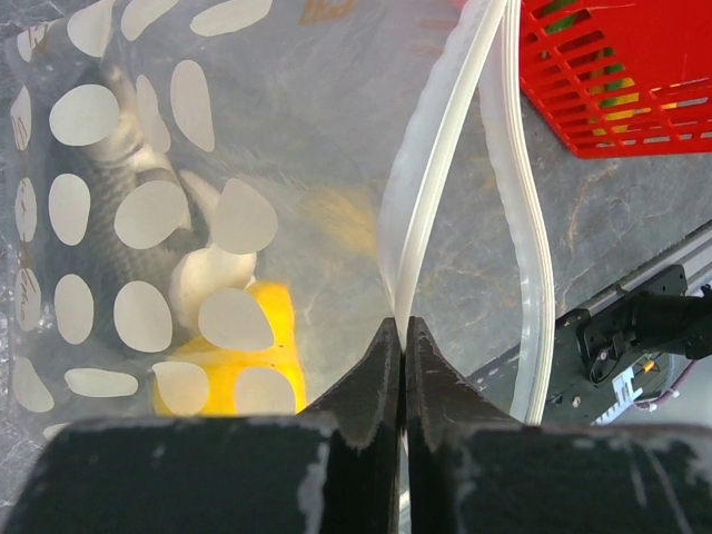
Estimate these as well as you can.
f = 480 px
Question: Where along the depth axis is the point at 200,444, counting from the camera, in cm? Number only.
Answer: 3.4

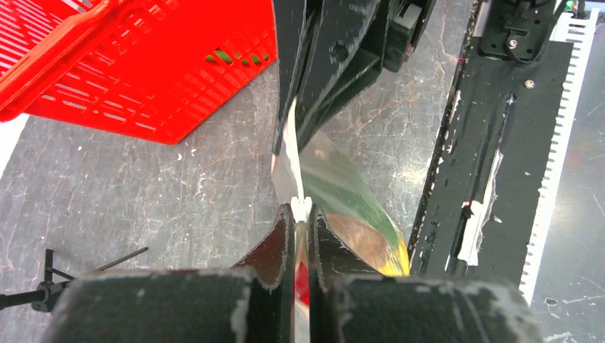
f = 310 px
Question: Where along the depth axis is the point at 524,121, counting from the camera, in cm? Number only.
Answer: 36.0

